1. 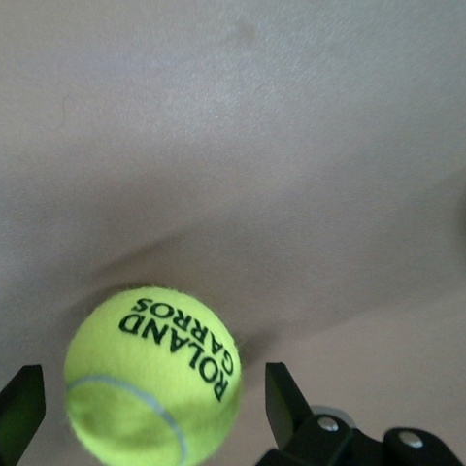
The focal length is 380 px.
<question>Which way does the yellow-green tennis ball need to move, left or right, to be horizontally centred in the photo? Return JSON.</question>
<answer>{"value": "right"}</answer>
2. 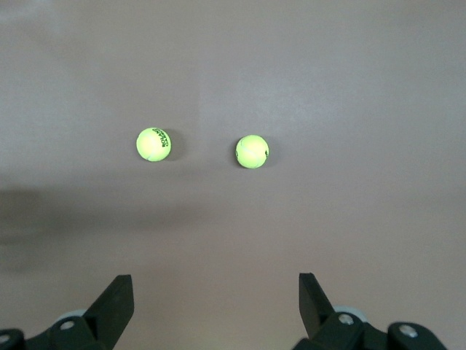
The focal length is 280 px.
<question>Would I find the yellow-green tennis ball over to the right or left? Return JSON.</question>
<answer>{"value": "left"}</answer>
